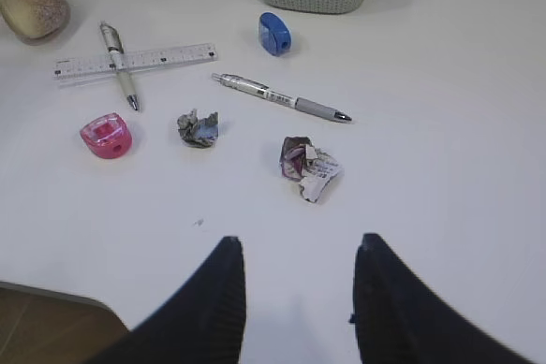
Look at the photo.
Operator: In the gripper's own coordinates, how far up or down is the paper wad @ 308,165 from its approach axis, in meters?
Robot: 0.098 m down
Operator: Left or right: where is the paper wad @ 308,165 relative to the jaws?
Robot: right
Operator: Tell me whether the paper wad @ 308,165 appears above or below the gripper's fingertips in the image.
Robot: above
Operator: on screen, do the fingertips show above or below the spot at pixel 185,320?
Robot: above
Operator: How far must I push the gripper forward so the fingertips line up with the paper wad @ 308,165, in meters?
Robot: 0.250 m
